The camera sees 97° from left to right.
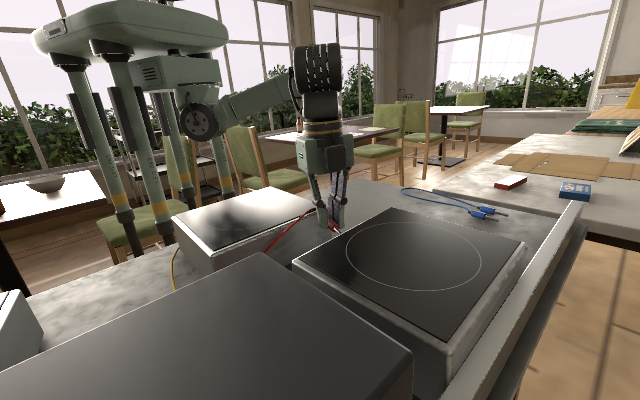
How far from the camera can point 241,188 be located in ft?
7.422

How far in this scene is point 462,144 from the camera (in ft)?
17.063

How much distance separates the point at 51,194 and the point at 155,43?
3.506 feet

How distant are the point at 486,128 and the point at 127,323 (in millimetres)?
5986

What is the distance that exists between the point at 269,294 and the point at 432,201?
1.963 ft

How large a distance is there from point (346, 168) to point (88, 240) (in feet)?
9.926

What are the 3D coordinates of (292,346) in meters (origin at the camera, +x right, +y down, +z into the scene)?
(-0.019, 0.103, 0.199)

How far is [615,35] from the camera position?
368.3 centimetres

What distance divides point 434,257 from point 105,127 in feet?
3.507

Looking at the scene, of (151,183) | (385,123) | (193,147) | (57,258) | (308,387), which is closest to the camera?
(308,387)

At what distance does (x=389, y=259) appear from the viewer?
0.364m

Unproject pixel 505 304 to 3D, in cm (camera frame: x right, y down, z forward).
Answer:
(21.1, 11.9, 32.0)

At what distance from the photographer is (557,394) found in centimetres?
102.8

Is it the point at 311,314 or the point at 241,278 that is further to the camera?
the point at 241,278

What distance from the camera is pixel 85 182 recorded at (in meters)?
1.480

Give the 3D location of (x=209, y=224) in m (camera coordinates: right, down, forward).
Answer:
(-0.200, 0.044, 0.511)

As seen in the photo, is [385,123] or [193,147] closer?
[193,147]

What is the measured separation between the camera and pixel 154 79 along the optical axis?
751 millimetres

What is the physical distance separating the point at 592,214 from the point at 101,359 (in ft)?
2.799

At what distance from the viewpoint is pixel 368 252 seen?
0.383 metres

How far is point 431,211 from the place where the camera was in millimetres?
687

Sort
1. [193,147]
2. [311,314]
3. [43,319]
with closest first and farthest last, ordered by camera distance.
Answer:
[311,314], [43,319], [193,147]
